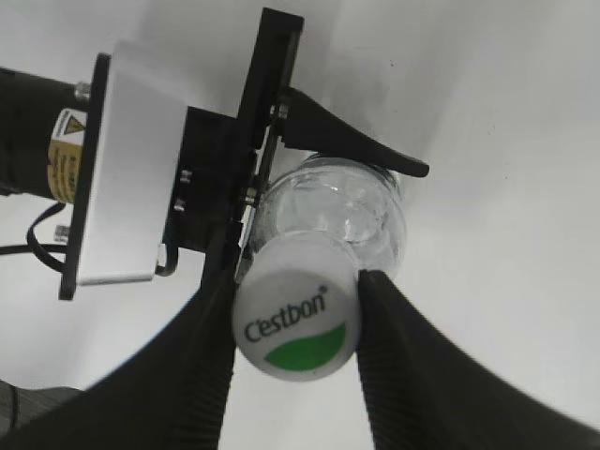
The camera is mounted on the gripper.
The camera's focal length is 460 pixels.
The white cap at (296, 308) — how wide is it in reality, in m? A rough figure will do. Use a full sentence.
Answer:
In reality, the white cap at (296, 308) is 0.03 m wide.
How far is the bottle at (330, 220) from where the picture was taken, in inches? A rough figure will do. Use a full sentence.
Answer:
In camera coordinates, the bottle at (330, 220) has a depth of 6 in.
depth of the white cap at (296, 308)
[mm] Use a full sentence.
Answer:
The range from the camera to the white cap at (296, 308) is 98 mm.
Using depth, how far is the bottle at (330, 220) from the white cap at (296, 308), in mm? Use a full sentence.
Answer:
The straight-line distance between the bottle at (330, 220) and the white cap at (296, 308) is 65 mm.
